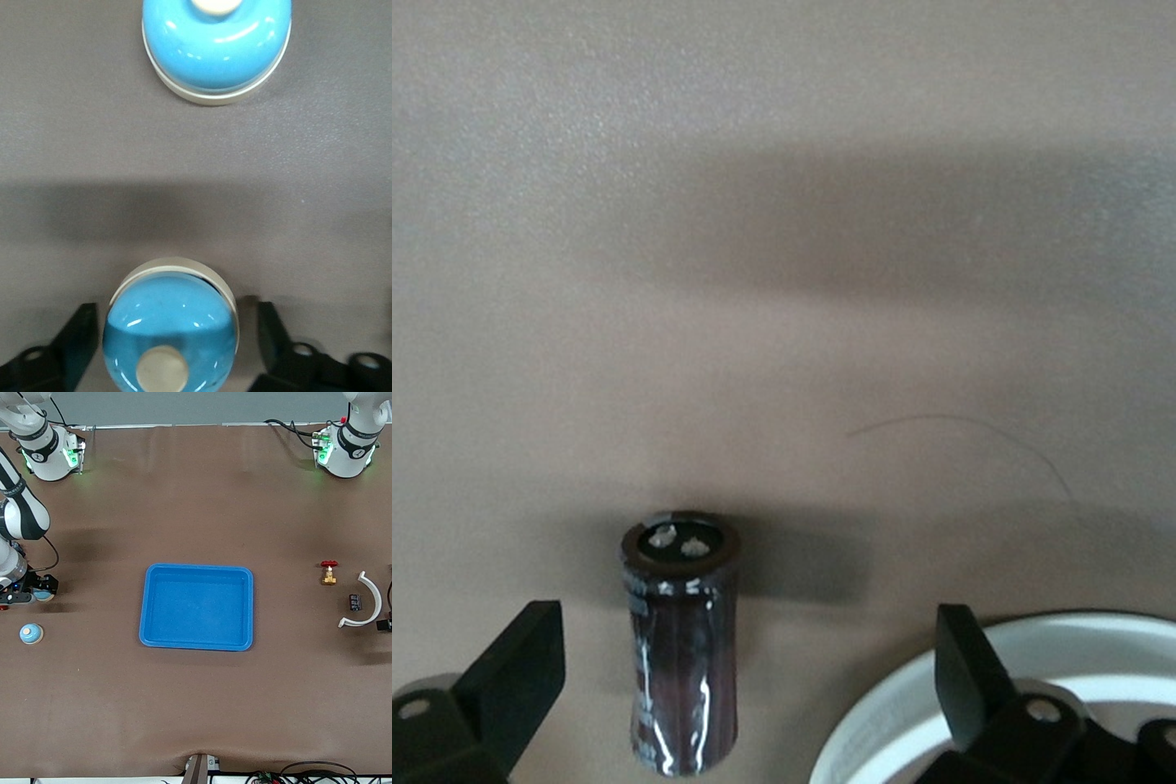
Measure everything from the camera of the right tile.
The electrolytic capacitor at pixel 680,641, left of the hand or right of it? Tell me briefly. Left!
